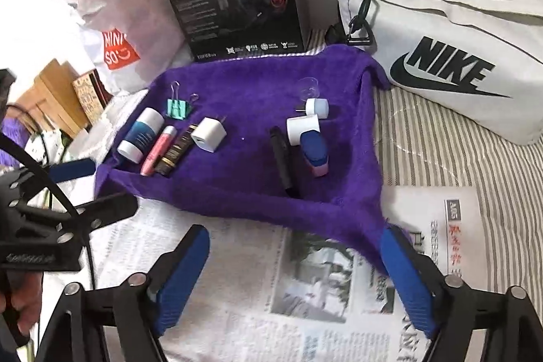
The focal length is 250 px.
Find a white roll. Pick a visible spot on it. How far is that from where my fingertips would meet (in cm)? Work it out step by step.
Where the fingertips would meet: at (297, 230), depth ≈ 12.9 cm
White roll: at (295, 125), depth ≈ 24.4 cm
Forward = object depth − fingertip depth = 24.4 − 12.9 = 11.5 cm
Right of the fingertips ≈ -0.1 cm
Down from the fingertips ≈ -7.1 cm
Straight-line distance = √(forward² + right² + down²) = √(11.5² + (-0.1)² + (-7.1)²) = 13.5 cm
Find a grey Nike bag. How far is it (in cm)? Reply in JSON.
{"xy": [462, 27], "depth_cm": 18.3}
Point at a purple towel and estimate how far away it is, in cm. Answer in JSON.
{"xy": [236, 180], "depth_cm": 25.1}
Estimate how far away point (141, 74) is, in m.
0.379
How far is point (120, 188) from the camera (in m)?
0.265
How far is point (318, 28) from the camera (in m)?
0.427
